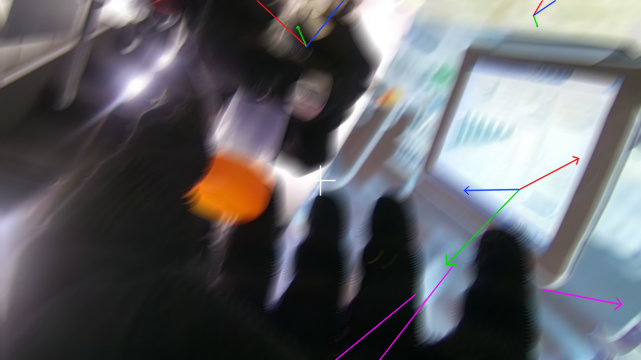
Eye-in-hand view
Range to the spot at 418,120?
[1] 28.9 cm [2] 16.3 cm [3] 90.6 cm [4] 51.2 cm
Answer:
3
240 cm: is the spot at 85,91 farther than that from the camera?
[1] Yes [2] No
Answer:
1
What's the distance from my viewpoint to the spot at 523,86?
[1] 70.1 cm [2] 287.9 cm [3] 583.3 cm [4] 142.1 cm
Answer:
1
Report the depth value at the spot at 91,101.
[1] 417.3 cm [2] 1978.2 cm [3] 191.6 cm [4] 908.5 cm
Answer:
1
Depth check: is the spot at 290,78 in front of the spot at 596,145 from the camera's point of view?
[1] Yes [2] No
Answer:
1
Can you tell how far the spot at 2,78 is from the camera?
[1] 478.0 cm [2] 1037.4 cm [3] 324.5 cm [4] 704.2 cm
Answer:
3
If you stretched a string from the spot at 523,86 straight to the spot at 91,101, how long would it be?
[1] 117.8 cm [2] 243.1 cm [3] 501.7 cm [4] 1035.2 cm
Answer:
3
